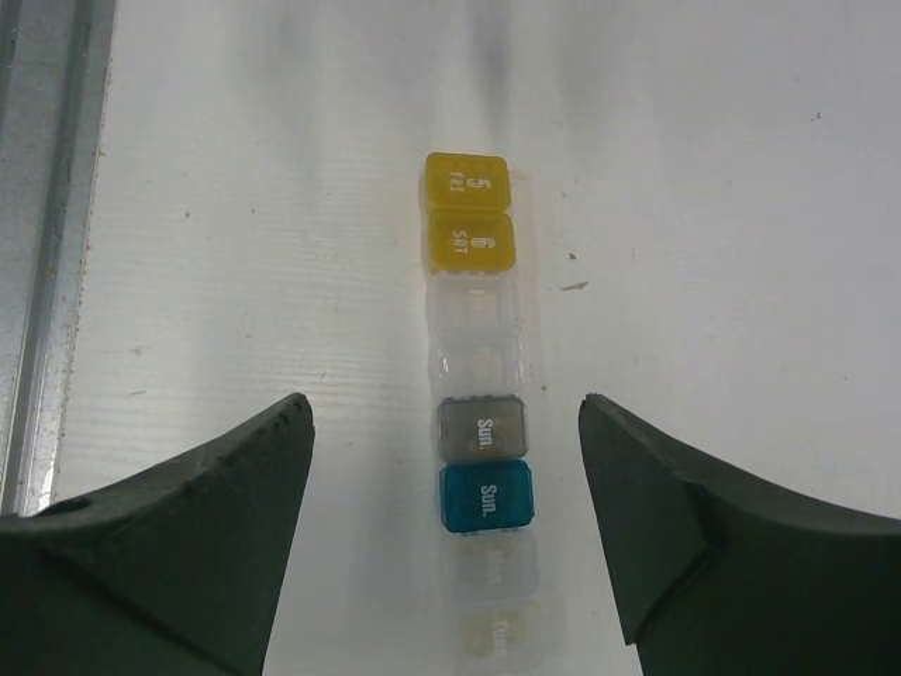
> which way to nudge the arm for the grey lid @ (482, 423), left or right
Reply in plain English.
In the photo, the grey lid @ (482, 423) is found to the right of the gripper.
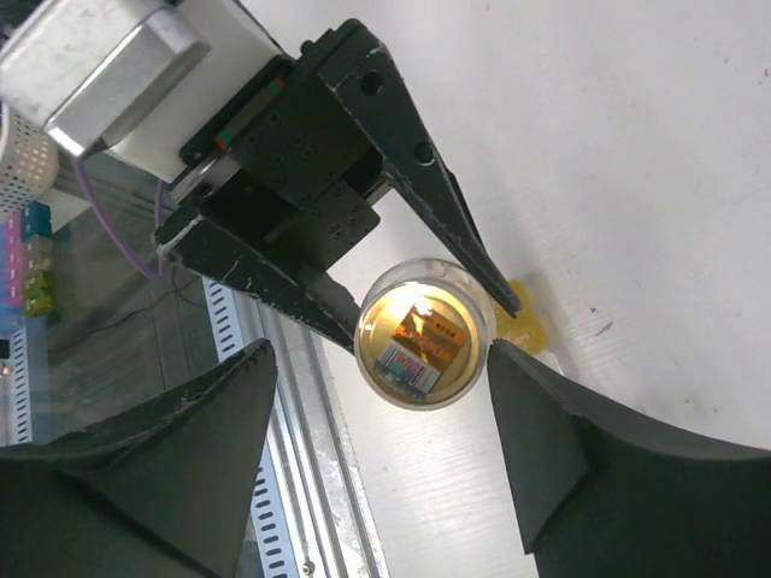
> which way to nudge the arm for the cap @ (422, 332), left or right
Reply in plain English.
In the photo, the cap @ (422, 332) is found to the right of the gripper.
